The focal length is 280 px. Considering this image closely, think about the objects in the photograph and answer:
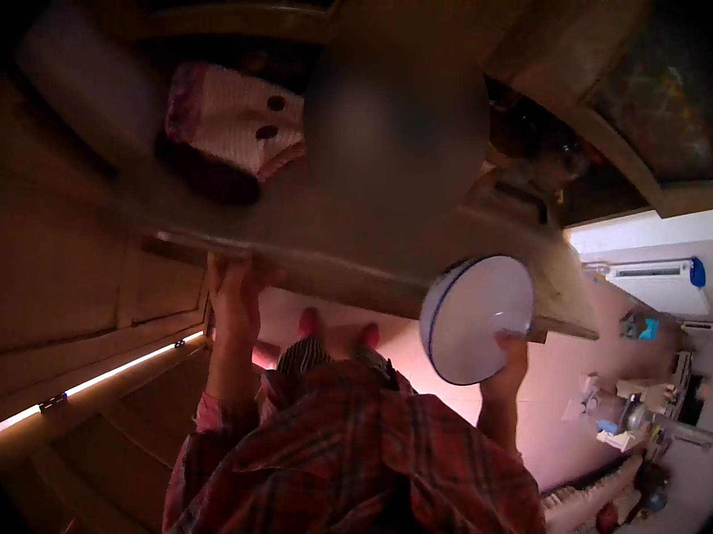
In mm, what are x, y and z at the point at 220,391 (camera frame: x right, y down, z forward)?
(-168, 150, 282)

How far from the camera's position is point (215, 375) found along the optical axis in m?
0.285

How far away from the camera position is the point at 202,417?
27.9 cm

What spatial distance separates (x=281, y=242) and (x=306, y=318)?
960 millimetres

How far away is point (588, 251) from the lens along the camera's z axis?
55.22 inches

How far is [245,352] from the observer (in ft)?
1.012

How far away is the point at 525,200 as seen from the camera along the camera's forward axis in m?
0.514

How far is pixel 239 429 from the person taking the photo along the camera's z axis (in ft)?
0.958

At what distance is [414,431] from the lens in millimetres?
256

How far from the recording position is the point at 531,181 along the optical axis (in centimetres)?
50.8

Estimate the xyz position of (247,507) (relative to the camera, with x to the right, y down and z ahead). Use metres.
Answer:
(-0.092, 0.194, 0.145)

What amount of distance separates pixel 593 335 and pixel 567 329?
0.090m

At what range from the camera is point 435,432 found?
10.15 inches

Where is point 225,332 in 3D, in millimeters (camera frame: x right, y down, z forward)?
(-149, 72, 279)

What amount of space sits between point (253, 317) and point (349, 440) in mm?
181
